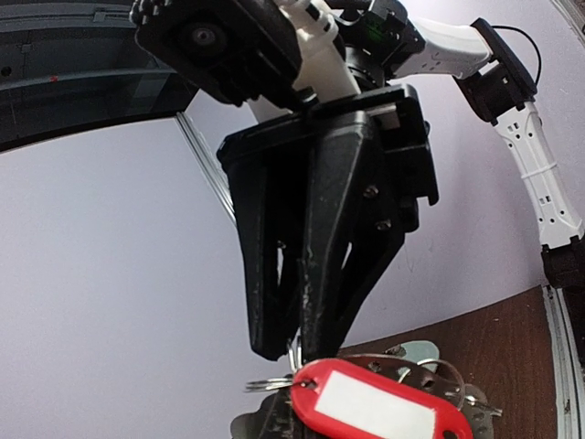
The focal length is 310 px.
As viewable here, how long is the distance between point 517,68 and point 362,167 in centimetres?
37.1

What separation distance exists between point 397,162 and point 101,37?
10.541 ft

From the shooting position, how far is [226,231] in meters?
0.946

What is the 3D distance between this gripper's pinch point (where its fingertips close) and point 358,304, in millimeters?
39

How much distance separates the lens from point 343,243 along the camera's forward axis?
0.097 m

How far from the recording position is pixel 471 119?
52.2 centimetres

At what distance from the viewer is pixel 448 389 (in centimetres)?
8.1

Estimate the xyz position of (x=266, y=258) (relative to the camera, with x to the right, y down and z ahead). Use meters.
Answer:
(-0.012, 0.010, 0.109)

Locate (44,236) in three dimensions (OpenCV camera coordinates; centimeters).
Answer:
(-61.7, 1.8, 56.1)

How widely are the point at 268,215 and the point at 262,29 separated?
0.066 m

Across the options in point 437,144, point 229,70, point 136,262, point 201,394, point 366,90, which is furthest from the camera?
point 136,262

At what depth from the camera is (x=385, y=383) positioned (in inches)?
2.70

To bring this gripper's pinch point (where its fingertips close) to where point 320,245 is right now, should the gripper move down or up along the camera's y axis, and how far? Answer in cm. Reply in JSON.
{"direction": "up", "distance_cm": 4.7}

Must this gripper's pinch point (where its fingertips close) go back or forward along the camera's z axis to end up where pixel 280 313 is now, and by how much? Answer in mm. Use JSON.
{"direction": "forward", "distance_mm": 18}

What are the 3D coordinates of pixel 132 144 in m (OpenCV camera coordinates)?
(-0.526, -0.264, 0.835)

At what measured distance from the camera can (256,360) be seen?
0.810 metres

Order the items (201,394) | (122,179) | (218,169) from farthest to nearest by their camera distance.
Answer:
(218,169) > (122,179) > (201,394)

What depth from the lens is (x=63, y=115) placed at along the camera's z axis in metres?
2.337

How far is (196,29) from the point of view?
7.1 centimetres

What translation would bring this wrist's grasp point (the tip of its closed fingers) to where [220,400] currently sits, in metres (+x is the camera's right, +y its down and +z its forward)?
(-0.206, 0.384, 0.591)

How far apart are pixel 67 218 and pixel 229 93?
0.770 metres

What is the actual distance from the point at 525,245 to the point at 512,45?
0.401m

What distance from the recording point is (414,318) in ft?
2.418

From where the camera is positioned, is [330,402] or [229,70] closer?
[330,402]

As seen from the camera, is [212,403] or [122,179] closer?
[212,403]

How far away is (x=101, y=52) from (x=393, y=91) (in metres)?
3.290
